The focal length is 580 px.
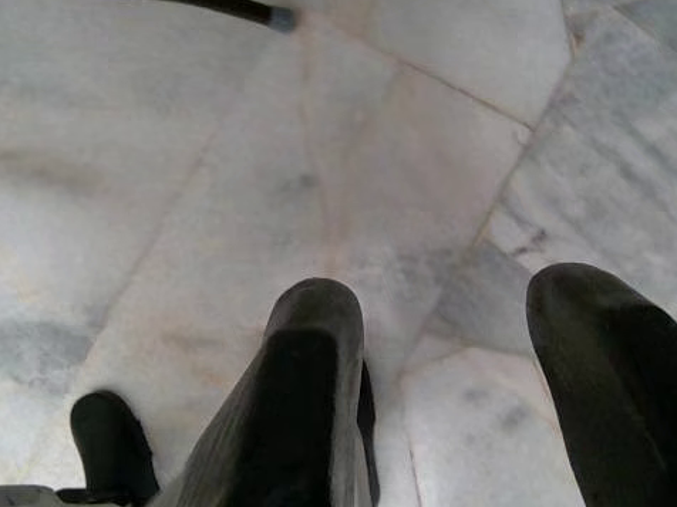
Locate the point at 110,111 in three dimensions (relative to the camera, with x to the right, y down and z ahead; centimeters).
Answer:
(-26.3, -16.4, 69.0)

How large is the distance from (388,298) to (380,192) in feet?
0.396

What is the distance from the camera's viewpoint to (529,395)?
24.18 inches

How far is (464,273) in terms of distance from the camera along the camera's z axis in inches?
24.92

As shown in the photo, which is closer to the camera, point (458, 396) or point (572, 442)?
point (572, 442)

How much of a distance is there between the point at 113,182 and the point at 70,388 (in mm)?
241

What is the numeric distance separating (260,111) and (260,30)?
0.310 feet

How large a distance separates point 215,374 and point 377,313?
196 millimetres

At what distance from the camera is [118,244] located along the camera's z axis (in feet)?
2.221

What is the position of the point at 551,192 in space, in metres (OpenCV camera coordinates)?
(0.239, -0.069, 0.630)

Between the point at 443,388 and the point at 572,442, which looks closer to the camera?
the point at 572,442

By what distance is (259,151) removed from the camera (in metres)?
0.666

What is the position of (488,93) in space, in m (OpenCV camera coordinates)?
(0.170, -0.181, 0.643)

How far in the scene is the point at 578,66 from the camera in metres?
0.636

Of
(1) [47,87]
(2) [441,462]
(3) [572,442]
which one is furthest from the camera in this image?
(1) [47,87]

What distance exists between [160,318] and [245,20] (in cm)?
35.6

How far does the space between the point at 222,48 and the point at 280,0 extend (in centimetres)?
8.7

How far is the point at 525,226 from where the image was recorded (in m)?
0.631

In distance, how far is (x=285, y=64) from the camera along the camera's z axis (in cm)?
66.9

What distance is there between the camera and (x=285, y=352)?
70 millimetres

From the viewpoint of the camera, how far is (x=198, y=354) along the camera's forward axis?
65.8 cm

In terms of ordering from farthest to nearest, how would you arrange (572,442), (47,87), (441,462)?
(47,87) → (441,462) → (572,442)
